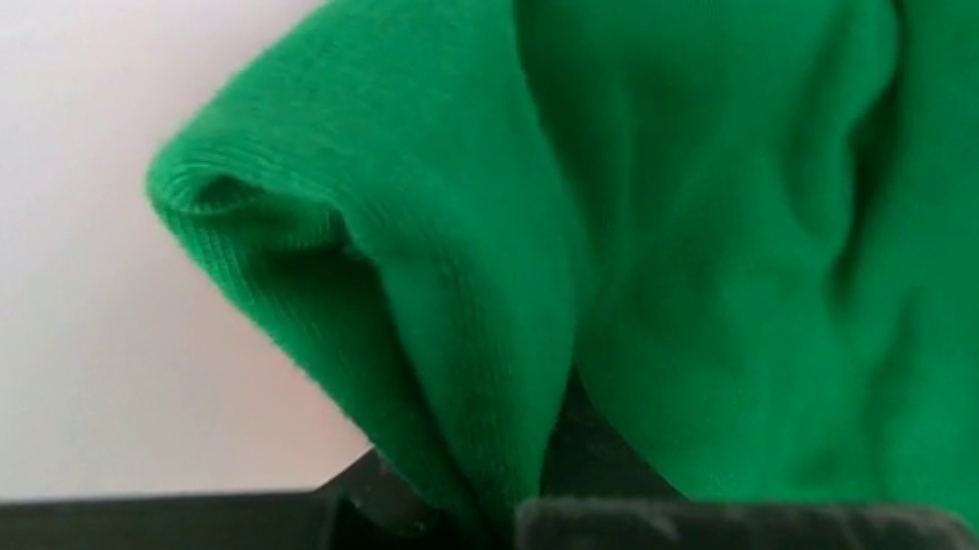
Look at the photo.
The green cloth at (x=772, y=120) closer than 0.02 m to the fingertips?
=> No.
